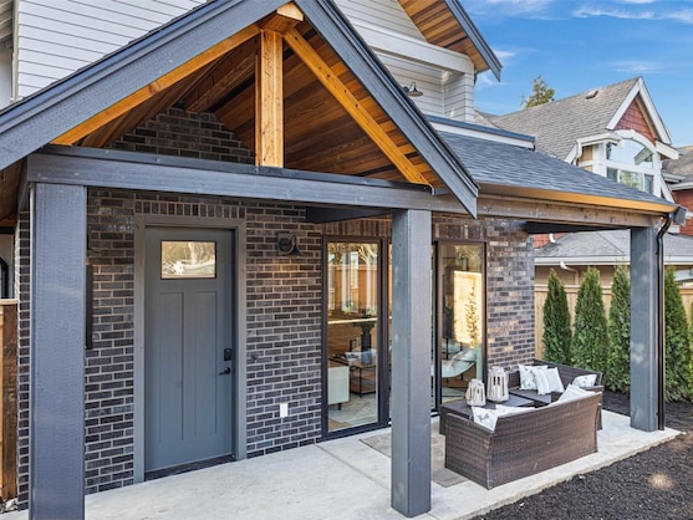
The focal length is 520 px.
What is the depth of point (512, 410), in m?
5.00
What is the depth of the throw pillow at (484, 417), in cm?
484.8
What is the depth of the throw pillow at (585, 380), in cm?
640.2
